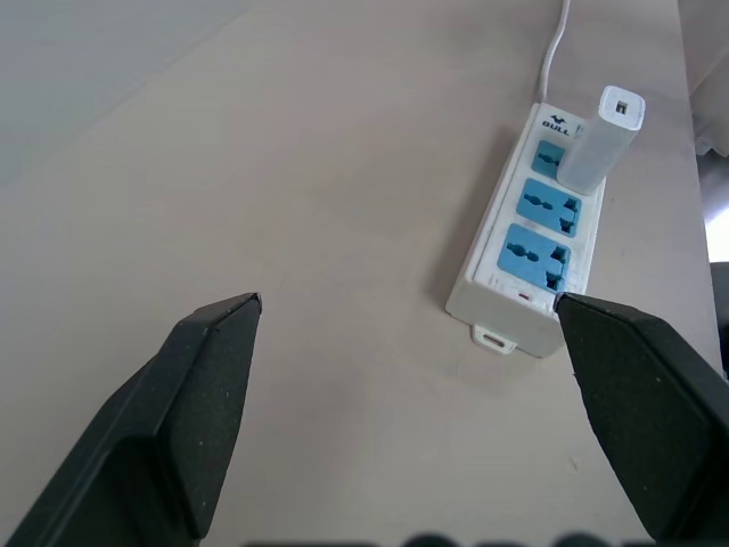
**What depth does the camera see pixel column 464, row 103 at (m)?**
About 0.335 m.

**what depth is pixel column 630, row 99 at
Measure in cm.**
About 22.8 cm.

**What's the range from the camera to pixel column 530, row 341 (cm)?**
About 21.2 cm.

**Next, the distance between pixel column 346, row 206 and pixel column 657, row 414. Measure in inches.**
About 8.1 in.

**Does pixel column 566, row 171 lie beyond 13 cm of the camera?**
Yep.

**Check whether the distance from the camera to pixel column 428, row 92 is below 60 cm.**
Yep.

